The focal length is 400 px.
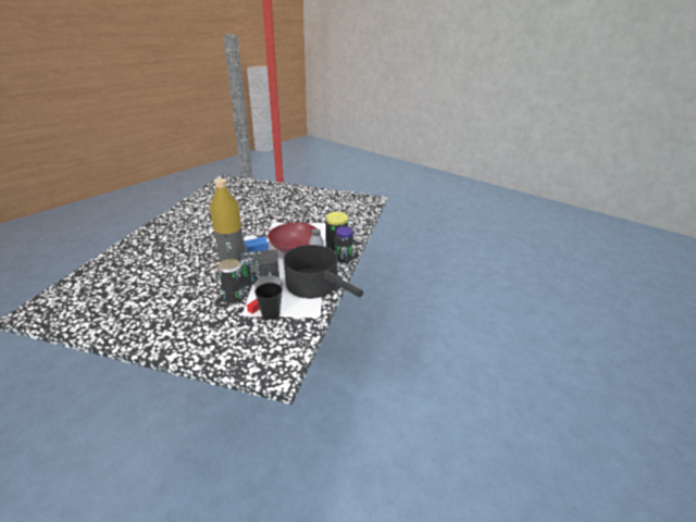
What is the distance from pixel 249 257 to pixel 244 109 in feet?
4.870

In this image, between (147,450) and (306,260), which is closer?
(306,260)

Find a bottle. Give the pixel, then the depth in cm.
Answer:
(226, 223), 121.6 cm

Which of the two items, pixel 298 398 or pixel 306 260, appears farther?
pixel 298 398

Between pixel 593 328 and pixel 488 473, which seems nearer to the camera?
pixel 488 473

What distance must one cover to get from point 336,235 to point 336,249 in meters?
0.052

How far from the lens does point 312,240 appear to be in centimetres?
131.6

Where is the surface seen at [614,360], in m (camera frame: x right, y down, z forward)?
(1.261, 0.470, 1.877)

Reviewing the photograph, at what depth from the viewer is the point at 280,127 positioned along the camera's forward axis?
2.776 meters

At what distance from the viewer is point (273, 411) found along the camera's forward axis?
5.236 ft

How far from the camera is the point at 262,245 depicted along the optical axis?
137.6cm

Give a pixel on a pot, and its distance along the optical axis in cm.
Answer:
(313, 263), 134.4 cm

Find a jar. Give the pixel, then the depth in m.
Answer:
(344, 244), 1.342 m

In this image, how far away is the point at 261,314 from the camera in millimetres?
1138

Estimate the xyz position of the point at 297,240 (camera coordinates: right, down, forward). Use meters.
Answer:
(-0.192, -0.076, 1.507)

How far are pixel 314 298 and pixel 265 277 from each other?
6.69 inches

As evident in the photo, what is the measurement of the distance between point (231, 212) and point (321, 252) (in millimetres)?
312

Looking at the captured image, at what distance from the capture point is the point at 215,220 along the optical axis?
3.978ft

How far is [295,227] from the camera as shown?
152.7 cm

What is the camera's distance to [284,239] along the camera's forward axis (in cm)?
150.1

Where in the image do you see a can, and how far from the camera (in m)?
(232, 281), 1.144 m
